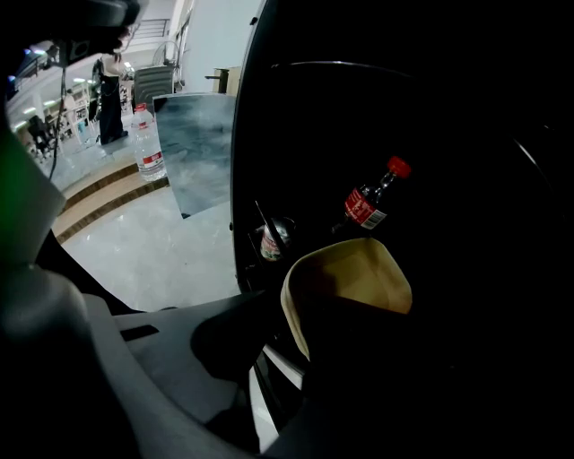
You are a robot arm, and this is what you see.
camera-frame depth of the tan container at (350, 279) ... 16.5 centimeters
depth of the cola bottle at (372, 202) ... 15.2 centimeters
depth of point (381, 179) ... 14.5 centimeters
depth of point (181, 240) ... 84.3 centimeters
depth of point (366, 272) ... 17.2 centimeters
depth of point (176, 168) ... 65.3 centimeters
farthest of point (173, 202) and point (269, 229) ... point (173, 202)
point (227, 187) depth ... 107.9 centimeters
